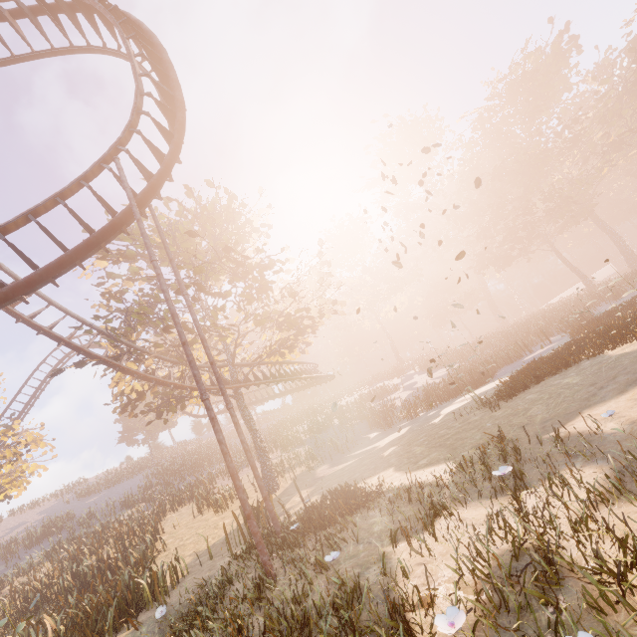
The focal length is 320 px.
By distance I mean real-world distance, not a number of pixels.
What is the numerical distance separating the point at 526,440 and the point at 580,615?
5326 mm

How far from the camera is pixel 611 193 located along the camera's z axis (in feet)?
194

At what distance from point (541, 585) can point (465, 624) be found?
859 millimetres

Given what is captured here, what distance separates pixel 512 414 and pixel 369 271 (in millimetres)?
38919

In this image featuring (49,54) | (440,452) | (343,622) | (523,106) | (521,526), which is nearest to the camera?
(343,622)

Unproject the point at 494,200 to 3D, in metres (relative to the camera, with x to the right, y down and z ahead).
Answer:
(24.68, -16.57, 44.75)

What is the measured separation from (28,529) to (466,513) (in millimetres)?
53082

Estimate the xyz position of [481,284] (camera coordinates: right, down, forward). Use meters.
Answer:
(28.20, -5.95, 55.19)

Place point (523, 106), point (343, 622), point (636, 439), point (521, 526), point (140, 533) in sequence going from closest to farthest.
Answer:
point (343, 622) < point (521, 526) < point (636, 439) < point (140, 533) < point (523, 106)

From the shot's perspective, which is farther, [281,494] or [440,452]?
[281,494]

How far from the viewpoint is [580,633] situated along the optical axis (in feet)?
7.24

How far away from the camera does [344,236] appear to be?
4984 cm

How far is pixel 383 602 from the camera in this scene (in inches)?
154

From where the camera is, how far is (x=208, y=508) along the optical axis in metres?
20.4

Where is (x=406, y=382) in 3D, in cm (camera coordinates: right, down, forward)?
(998, 728, 3609)

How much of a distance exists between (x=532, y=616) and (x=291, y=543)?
545cm

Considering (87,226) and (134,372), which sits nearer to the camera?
(87,226)

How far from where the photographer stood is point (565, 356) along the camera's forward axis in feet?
34.8

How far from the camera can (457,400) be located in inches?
719

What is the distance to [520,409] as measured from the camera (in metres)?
9.25

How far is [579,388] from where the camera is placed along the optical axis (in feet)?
27.3

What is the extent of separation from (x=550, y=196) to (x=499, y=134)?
14.5m

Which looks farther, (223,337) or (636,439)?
(223,337)
